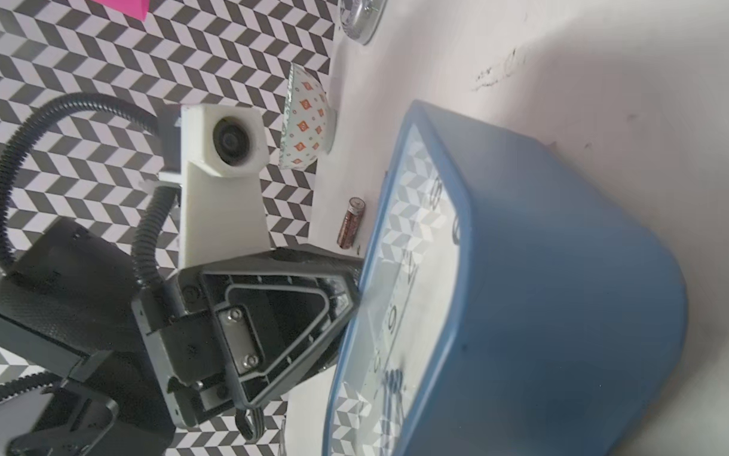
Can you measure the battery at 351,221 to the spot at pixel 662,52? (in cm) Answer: around 22.7 centimetres
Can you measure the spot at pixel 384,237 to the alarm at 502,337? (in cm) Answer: around 5.9 centimetres
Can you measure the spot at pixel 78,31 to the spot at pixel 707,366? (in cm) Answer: around 67.2 centimetres
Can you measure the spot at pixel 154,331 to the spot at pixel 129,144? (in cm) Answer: around 47.3 centimetres
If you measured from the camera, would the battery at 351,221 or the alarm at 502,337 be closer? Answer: the alarm
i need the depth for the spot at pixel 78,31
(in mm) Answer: around 547 millimetres
